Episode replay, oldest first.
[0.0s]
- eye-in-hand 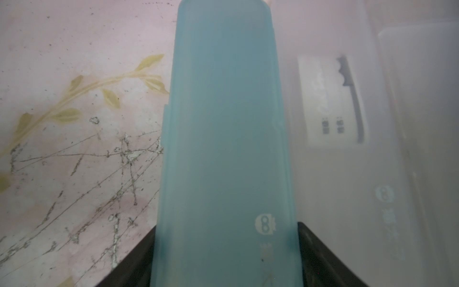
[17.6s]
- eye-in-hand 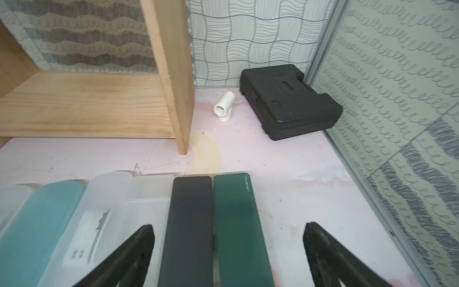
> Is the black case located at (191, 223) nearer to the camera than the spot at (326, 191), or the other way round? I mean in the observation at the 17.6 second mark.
black case located at (191, 223)
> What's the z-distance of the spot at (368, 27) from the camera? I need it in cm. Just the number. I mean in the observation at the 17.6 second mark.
37.1
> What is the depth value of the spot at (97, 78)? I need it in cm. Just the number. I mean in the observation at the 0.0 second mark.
15.5
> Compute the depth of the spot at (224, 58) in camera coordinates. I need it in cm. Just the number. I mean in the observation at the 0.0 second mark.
11.6
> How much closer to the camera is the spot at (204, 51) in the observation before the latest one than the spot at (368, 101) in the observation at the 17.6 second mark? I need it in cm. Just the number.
26.0
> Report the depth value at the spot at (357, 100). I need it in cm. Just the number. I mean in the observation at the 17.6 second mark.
40.6
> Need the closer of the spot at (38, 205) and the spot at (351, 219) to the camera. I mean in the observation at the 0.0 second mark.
spot at (351, 219)
